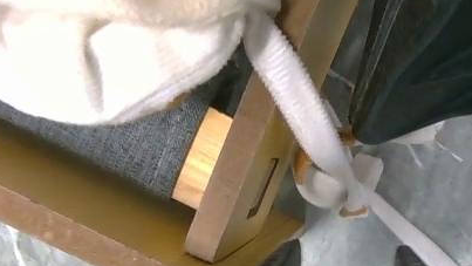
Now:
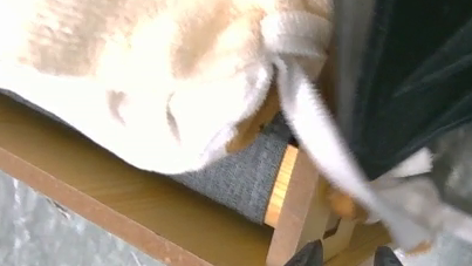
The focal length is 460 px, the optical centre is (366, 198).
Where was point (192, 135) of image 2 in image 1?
moved
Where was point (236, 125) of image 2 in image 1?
moved
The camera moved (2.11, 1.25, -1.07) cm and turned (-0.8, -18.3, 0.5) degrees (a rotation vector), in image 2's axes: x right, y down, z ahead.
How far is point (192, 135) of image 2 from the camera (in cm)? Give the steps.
In image 1: it moved, so can't triangulate
Estimated depth ≈ 12.5 cm
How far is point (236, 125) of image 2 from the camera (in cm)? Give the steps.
In image 1: it moved, so can't triangulate
Estimated depth ≈ 12.3 cm
